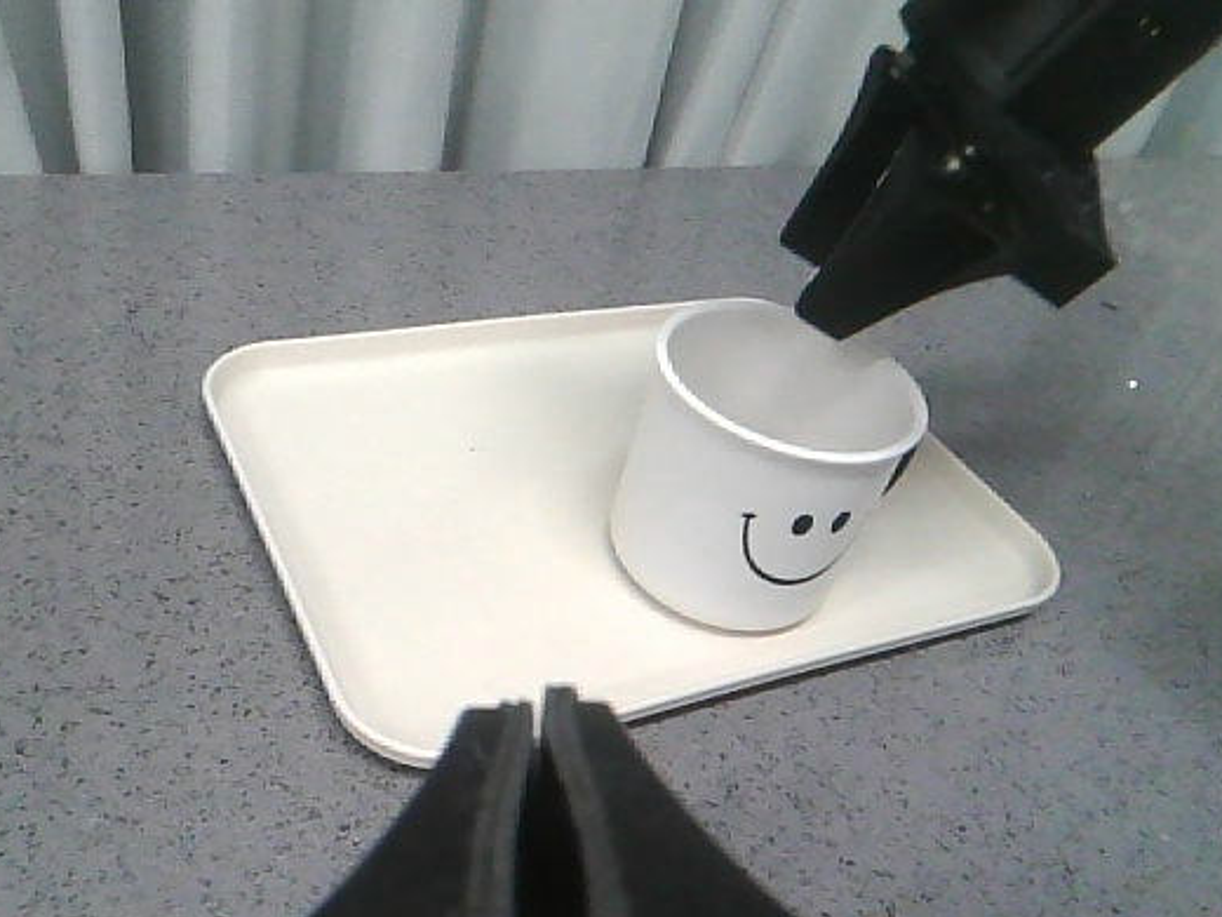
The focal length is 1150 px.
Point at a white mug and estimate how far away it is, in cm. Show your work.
Pixel: (708, 534)
Opposite edges: (640, 417), (863, 523)
Apparent span = sqrt((863 - 640)^2 + (523 - 417)^2) = 247 px
Actual span: about 8.1 cm
Distance from the camera = focal length * actual span / apparent span = 1150 * 8.1 / 247 = 37.7 cm
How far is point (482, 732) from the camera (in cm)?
11.2
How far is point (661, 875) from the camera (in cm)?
8.3
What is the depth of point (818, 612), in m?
0.43
